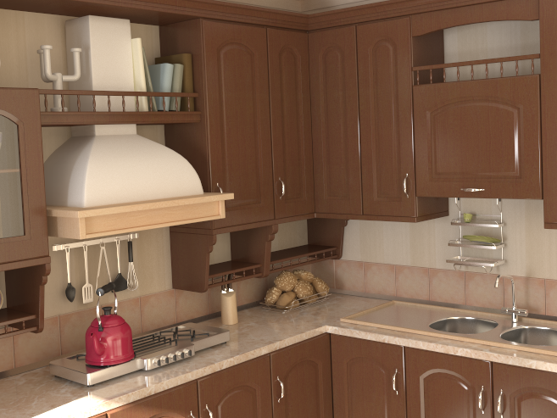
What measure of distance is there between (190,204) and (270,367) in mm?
766

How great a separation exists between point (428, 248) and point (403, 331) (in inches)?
24.3

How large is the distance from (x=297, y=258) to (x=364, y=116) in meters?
0.82

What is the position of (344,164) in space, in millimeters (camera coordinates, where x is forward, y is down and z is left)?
(3702, -218, -327)

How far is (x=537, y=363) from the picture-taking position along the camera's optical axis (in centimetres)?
280

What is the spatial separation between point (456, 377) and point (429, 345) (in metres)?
0.17

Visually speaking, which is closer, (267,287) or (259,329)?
(259,329)

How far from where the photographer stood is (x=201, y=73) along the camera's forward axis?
10.8ft

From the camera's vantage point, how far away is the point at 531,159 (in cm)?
304

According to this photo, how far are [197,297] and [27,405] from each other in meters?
1.17

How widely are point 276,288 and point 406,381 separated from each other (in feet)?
2.92

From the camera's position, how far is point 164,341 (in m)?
3.12

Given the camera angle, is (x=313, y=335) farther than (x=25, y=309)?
Yes

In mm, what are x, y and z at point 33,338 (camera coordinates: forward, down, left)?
(3041, 512, 968)

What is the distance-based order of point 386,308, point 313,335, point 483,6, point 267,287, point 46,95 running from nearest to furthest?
point 46,95
point 483,6
point 313,335
point 386,308
point 267,287

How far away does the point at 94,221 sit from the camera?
2.75 m

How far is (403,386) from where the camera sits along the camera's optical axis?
3230mm

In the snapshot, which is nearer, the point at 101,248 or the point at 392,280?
the point at 101,248

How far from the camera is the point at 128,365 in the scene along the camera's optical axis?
9.43 feet

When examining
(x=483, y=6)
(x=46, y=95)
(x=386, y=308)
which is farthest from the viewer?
(x=386, y=308)

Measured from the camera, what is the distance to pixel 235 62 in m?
3.40

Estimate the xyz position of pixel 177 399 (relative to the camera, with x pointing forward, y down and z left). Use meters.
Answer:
(2.82, 0.70, 0.37)

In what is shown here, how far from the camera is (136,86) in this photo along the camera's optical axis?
315cm
